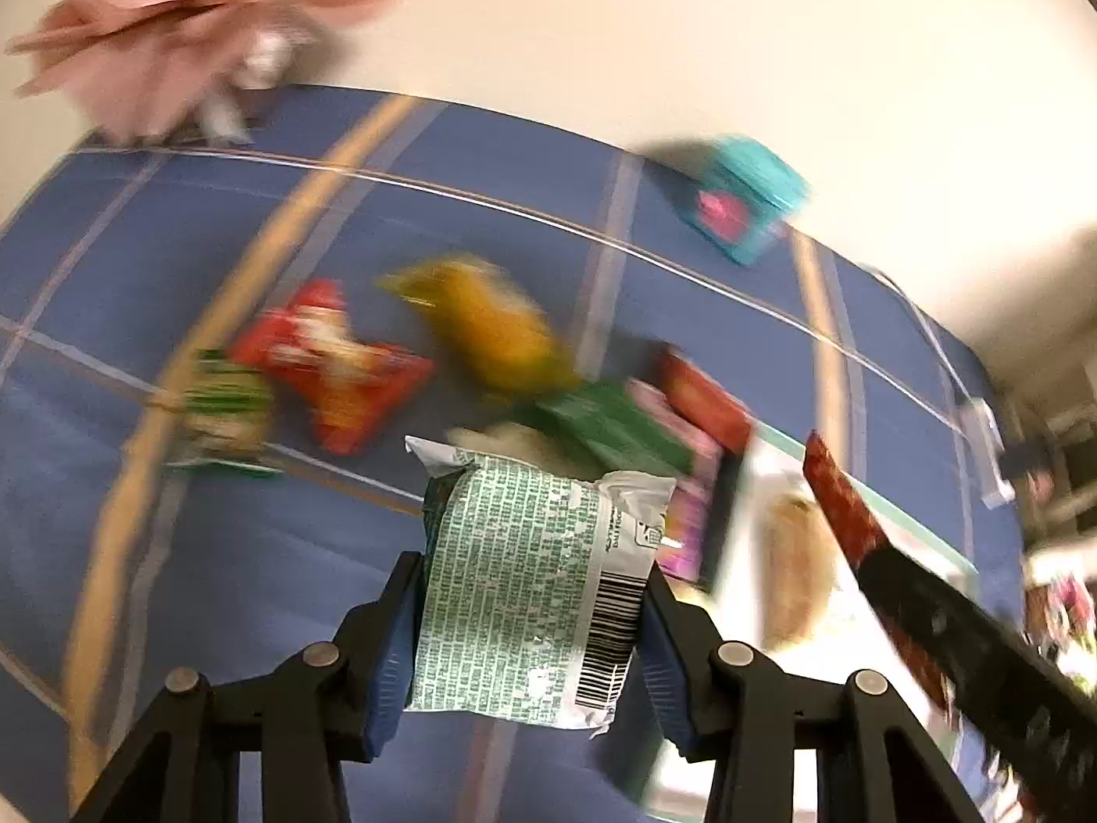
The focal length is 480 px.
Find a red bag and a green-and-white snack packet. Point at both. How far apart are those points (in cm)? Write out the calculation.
Red bag: at (334, 366), depth ≈ 22.0 cm
Green-and-white snack packet: at (533, 585), depth ≈ 9.7 cm
Difference in the image plane ≈ 11.5 cm
Depth difference = 22.0 − 9.7 = 12.3 cm
Distance = √(difference in the image plane² + depth difference²) = √(11.5² + 12.3²) = 16.8 cm
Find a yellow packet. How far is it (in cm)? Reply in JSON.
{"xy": [498, 323], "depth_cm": 24.7}
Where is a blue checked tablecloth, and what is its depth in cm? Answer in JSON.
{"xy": [134, 530], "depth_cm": 19.8}
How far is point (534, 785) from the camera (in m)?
0.195
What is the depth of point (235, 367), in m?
0.225
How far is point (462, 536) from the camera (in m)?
0.100
